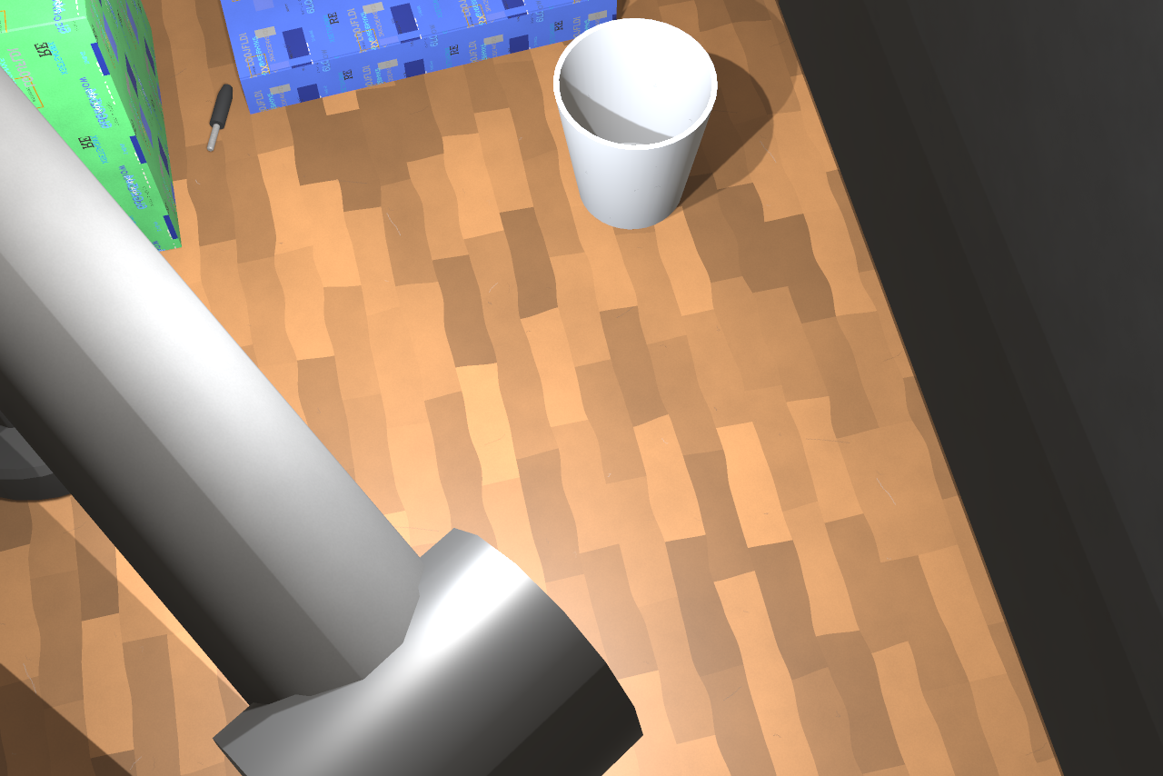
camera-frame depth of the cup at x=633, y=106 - 36.5 inches
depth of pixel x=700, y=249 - 36.3 inches
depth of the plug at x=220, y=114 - 37.6 inches
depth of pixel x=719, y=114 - 38.0 inches
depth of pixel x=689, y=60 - 34.6 inches
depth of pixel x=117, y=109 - 31.8 inches
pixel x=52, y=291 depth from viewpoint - 20.8 inches
